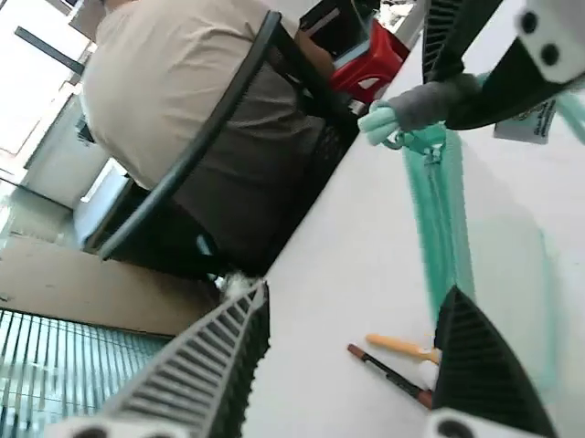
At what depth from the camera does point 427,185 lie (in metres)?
0.202

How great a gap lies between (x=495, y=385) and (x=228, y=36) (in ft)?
2.805

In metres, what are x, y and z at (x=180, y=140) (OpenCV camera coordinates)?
(-0.227, -0.161, 0.829)

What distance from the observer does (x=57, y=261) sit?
4.379ft

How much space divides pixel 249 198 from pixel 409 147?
68.1cm

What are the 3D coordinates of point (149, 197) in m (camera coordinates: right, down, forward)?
(-0.221, -0.035, 0.633)

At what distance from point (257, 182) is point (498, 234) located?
0.556 metres

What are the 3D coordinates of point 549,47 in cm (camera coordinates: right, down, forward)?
(7.2, -4.9, 11.6)

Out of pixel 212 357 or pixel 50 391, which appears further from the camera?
pixel 50 391

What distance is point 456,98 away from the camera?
0.167 metres

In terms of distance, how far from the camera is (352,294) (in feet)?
1.617

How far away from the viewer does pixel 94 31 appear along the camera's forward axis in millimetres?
2005

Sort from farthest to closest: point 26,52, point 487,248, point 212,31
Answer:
point 26,52 → point 212,31 → point 487,248

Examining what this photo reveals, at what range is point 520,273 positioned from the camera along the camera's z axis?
1.184 ft

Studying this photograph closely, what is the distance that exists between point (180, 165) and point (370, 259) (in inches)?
12.46

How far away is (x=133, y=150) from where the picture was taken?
2.891 feet

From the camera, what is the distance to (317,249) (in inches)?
22.74

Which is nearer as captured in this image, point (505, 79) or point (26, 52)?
point (505, 79)

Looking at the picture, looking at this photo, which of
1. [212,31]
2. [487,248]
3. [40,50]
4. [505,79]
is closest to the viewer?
[505,79]

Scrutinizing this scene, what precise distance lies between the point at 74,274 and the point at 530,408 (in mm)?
1447

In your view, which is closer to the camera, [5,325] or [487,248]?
[487,248]

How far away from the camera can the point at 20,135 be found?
83.85 inches

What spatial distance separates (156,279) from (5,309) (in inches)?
21.27
